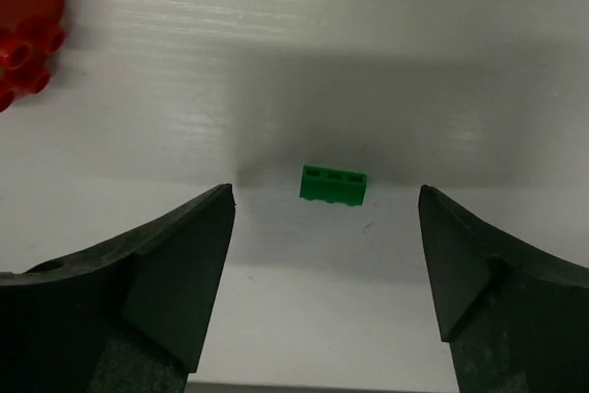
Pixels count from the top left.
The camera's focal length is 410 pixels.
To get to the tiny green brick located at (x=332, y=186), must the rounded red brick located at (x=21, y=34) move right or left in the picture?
right
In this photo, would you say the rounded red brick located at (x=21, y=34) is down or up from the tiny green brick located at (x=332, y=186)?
up
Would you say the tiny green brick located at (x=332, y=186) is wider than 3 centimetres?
no
